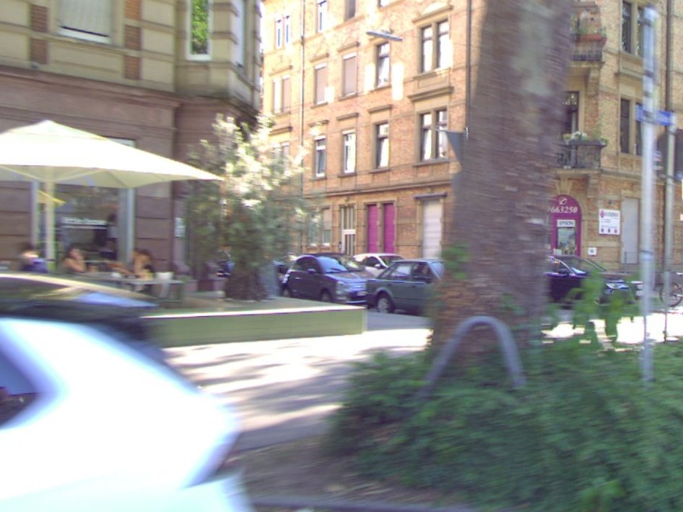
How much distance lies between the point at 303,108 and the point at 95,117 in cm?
2388

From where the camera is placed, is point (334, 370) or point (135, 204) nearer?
point (334, 370)

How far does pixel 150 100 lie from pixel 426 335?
12.0 m

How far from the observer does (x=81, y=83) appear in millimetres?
14791

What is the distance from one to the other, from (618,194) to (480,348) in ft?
75.3

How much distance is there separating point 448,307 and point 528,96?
4.77ft

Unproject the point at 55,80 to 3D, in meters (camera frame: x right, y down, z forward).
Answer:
(-5.42, -3.23, 14.54)

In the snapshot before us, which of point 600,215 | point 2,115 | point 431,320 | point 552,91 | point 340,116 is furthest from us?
point 340,116

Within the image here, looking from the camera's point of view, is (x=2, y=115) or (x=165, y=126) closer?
(x=2, y=115)

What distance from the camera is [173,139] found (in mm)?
16318

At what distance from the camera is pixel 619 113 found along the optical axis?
25.5 m

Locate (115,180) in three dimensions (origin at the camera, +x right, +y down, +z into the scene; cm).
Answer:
(-422, -138, 1423)

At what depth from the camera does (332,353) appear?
9297mm

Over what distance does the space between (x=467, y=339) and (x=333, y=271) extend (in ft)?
49.6

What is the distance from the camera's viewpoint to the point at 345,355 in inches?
363

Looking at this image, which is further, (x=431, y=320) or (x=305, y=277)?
(x=305, y=277)

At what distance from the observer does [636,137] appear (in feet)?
88.1

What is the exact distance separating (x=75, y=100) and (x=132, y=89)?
1.09 m

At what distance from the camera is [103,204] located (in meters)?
21.1

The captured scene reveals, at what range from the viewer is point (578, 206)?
2527cm

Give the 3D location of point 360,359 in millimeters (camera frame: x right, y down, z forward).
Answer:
(255, 1239, 9023)

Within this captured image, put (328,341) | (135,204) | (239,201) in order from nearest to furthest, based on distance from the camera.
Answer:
(328,341) → (239,201) → (135,204)

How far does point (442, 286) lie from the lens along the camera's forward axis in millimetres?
4852
